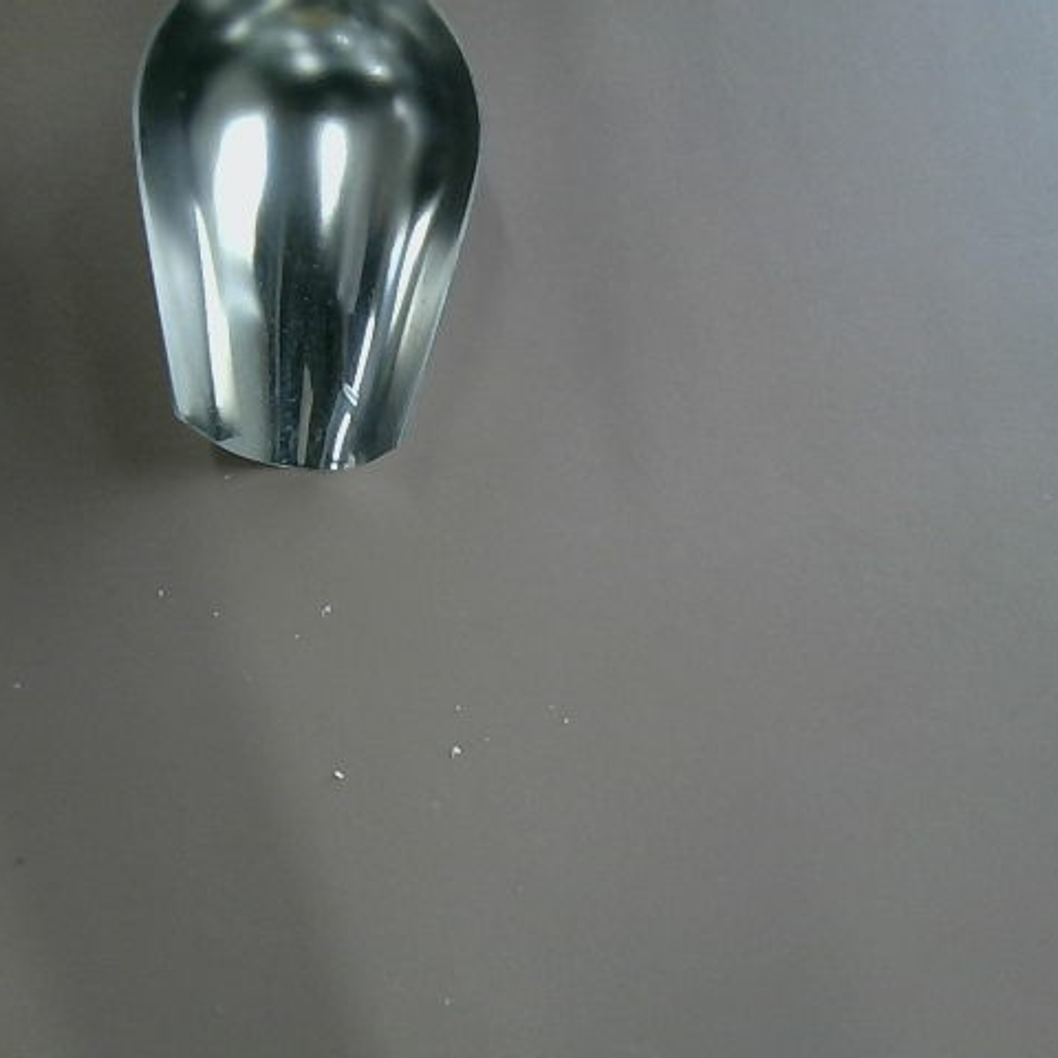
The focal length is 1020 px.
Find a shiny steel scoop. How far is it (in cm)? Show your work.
Pixel: (305, 126)
Endpoints: (148, 234), (461, 234)
Size in the image = 461 - 148 = 313 px
True size ≈ 8.9 cm
Depth = focal length · true size / size in the image = 1020 · 8.9 / 313 = 29.0 cm
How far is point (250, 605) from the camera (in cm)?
33.3
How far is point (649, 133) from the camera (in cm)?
33.4
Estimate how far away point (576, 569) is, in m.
0.342
